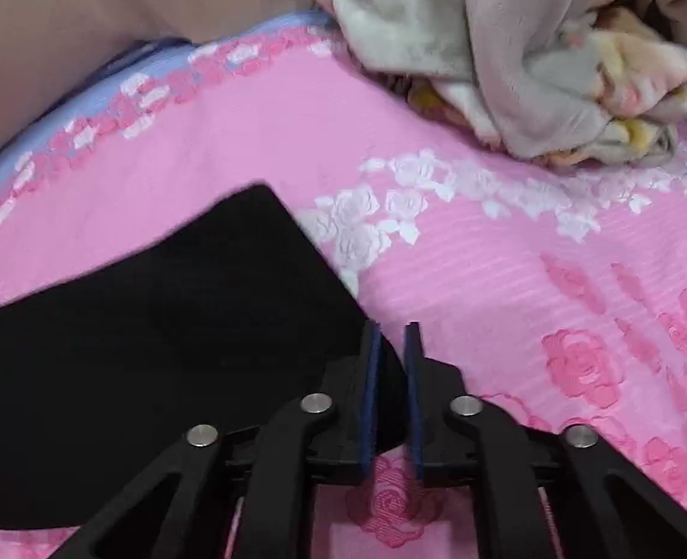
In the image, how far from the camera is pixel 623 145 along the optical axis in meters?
0.17

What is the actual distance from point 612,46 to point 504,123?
99mm

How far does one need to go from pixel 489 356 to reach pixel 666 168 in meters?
0.21

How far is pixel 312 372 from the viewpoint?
0.369 ft

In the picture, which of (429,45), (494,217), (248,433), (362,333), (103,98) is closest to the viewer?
(248,433)

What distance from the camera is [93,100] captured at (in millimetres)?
278

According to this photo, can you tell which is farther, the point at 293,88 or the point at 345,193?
the point at 293,88

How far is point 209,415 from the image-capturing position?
0.11 m

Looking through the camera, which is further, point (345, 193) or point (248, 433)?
point (345, 193)

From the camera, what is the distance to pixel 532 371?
10.4 centimetres

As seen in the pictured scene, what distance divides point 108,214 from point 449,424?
17.9cm

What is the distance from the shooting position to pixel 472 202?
14.9cm

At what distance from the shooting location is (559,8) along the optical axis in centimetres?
13.1

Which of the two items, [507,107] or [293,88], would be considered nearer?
[507,107]

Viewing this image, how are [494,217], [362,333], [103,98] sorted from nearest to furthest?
1. [362,333]
2. [494,217]
3. [103,98]

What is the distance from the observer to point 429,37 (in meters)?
0.18

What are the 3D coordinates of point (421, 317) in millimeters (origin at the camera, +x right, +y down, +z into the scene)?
(25, 12, 120)

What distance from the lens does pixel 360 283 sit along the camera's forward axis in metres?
0.13

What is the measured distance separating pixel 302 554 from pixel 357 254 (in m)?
0.10

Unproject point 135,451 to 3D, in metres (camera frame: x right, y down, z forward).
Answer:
(-0.071, 0.059, 0.103)

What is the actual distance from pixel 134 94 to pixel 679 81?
1.334 ft

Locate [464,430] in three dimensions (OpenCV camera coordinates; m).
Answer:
(0.025, 0.033, 0.073)

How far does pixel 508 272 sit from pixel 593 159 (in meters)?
0.14
